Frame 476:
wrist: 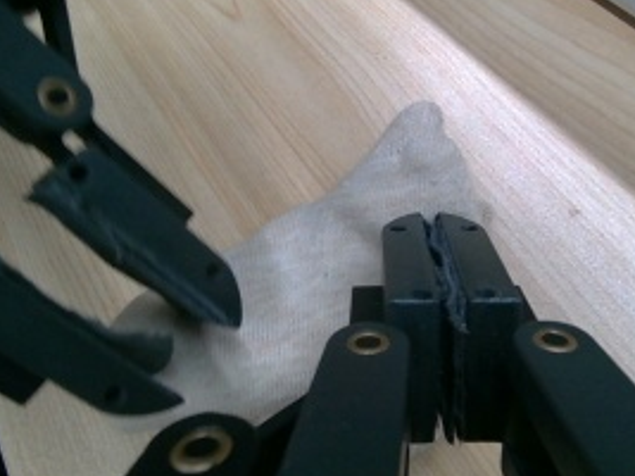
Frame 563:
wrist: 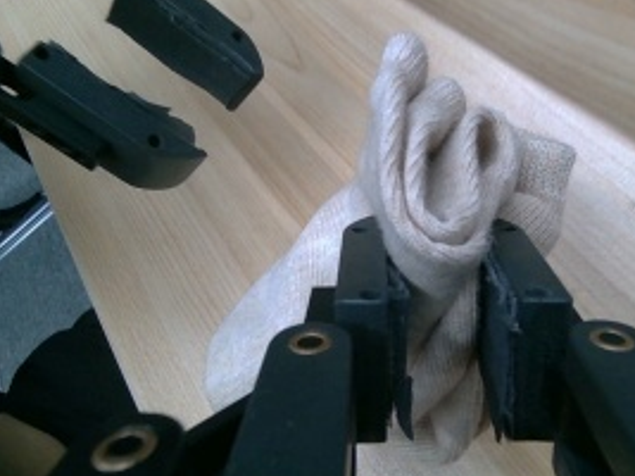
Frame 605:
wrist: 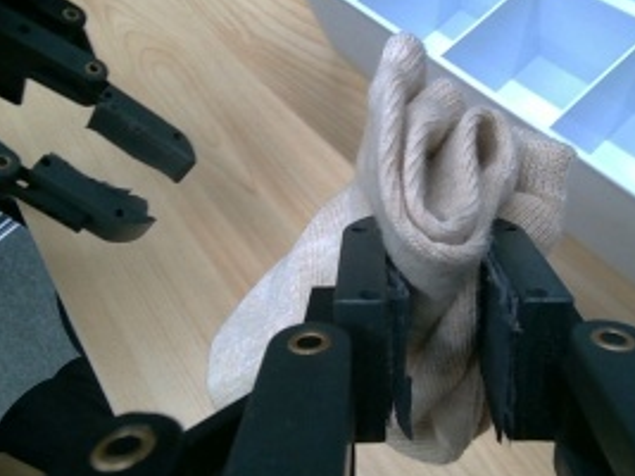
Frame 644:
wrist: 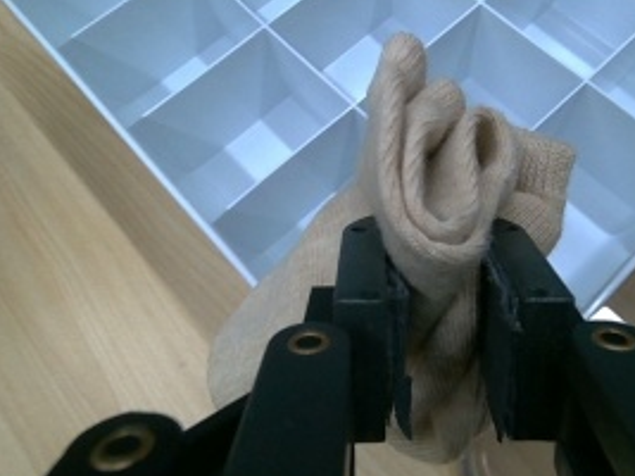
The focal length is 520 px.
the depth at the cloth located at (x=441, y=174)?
86 mm.

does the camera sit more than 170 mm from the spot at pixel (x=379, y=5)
Yes.

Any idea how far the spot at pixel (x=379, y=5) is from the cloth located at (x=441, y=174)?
235 mm.

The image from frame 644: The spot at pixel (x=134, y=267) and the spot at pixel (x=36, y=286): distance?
51 mm.

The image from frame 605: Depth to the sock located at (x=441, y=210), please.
83 mm.

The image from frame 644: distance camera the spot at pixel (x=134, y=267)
278 mm.

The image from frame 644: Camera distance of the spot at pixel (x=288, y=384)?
61 mm.

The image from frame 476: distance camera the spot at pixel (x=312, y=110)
169 mm.

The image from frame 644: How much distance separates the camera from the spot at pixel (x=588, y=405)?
59 mm.

